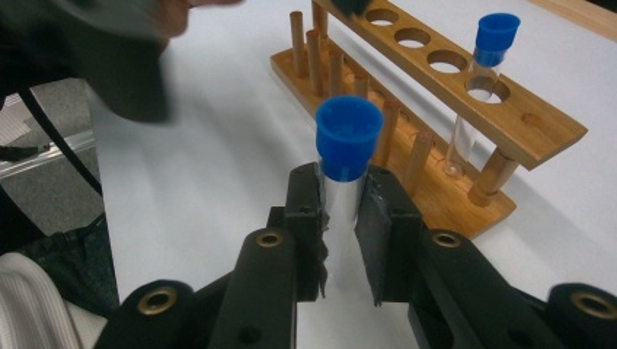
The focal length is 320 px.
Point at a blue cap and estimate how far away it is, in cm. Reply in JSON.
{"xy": [347, 138], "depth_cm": 6.3}
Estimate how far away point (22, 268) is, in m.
0.25
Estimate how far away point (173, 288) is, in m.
0.06
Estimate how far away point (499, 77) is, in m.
0.17
